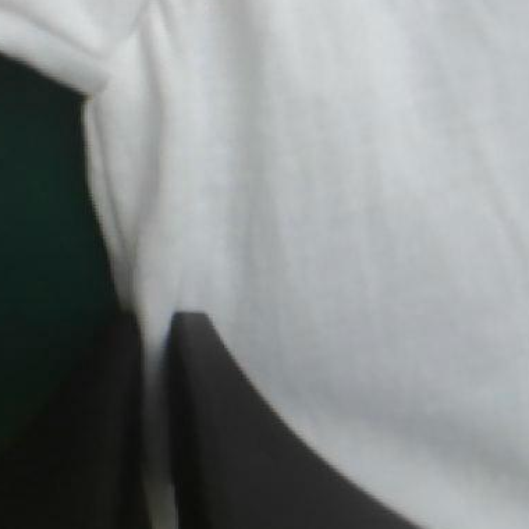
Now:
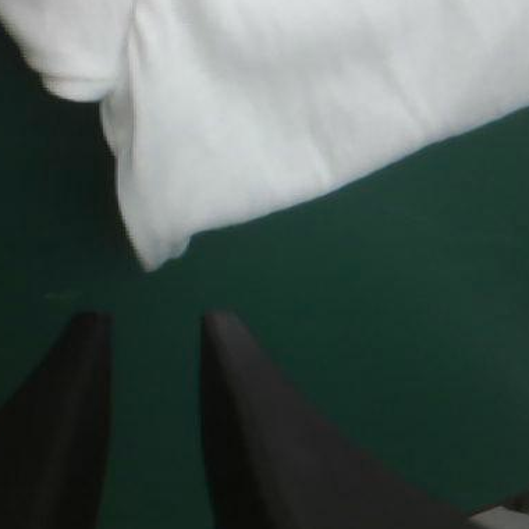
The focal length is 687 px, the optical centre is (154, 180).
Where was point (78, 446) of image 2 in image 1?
on the gripper
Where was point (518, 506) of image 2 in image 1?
out of view
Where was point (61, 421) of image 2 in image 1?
on the gripper
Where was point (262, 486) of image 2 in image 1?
on the gripper
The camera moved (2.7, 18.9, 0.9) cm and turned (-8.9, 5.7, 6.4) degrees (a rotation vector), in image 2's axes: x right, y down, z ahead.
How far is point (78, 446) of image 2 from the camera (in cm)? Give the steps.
Same point in image 1: it moves with the camera, so can't triangulate
Depth by eye ≈ 8.1 cm
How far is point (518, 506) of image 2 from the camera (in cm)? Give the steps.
Same point in image 1: out of view, so can't triangulate
Depth by eye ≈ 24.0 cm
